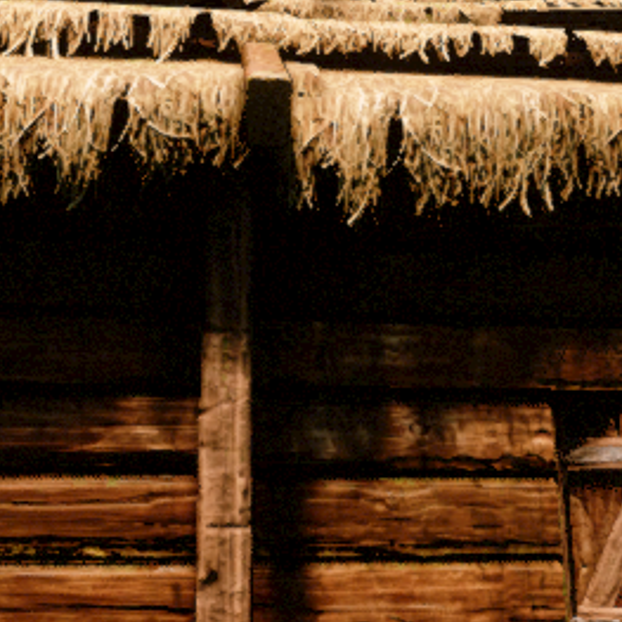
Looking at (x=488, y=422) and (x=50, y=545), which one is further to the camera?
(x=488, y=422)

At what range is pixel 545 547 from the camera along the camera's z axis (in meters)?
3.40

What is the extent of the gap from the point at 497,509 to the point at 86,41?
307cm

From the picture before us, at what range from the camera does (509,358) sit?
357cm

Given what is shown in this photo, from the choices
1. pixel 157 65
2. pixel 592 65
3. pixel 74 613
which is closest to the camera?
pixel 74 613

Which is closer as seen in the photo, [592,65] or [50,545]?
[50,545]

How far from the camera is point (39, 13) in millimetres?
3775

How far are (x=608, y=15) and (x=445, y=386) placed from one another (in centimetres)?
274

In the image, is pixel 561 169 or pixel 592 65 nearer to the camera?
pixel 561 169

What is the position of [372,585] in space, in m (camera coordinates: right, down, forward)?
(0.26, 1.20, 3.27)

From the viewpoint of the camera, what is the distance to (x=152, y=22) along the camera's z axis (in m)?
3.83

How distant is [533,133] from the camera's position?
3493mm

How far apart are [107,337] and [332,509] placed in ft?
4.16

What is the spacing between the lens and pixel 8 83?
3214 mm

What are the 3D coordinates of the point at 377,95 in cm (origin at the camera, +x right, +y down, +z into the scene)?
(29, -95, 342)

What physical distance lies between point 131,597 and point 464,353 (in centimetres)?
184

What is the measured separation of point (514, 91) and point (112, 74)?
6.00ft

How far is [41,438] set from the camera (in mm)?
3248

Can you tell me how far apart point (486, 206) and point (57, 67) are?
6.64ft

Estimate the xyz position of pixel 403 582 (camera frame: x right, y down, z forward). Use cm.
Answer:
(40, 120, 329)

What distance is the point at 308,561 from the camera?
3.28 meters

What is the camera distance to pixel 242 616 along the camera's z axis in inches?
122

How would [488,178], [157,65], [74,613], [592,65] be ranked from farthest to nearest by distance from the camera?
[592,65] → [157,65] → [488,178] → [74,613]
